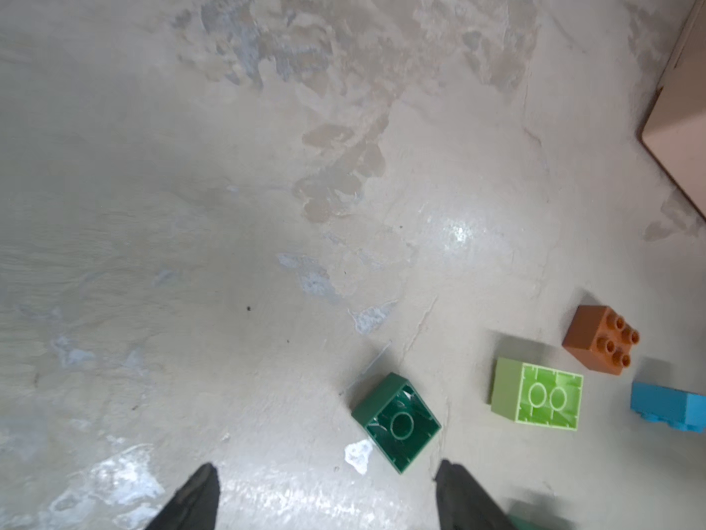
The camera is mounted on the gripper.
Query: Looking at this frame, how far are the fingertips from the dark green brick seen at (396, 422)?
Result: 8.3 centimetres
